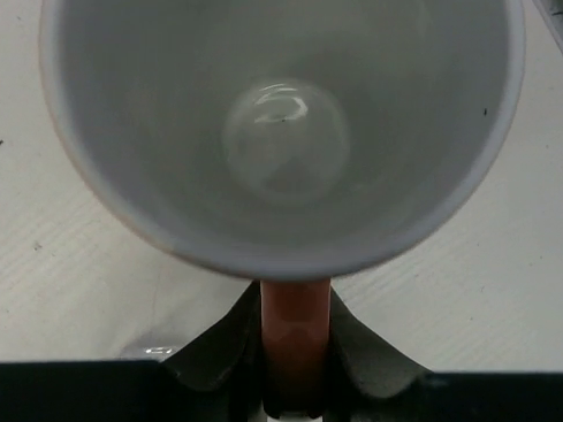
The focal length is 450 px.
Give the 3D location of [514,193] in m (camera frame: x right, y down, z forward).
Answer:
(0.100, -0.007, 0.191)

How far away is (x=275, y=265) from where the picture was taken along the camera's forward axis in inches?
2.96

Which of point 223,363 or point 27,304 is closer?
point 223,363

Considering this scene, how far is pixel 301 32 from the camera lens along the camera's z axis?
13.0 cm

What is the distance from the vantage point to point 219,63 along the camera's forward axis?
0.130 metres

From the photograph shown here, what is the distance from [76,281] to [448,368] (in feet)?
0.560

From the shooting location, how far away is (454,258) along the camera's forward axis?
19.6 centimetres

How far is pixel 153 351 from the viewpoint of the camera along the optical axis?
19.8 cm

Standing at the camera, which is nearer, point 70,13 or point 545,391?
point 545,391

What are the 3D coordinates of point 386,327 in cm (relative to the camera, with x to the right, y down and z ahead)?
(4.7, 5.2, 20.1)

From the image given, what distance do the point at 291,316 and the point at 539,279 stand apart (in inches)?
5.98

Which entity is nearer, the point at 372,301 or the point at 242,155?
the point at 242,155

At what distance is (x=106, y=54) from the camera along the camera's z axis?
9.1 centimetres

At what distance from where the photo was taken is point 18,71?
17.7 centimetres

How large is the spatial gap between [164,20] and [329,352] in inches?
3.21

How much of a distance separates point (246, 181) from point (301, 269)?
0.083 metres

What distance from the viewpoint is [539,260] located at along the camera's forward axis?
19.7 cm
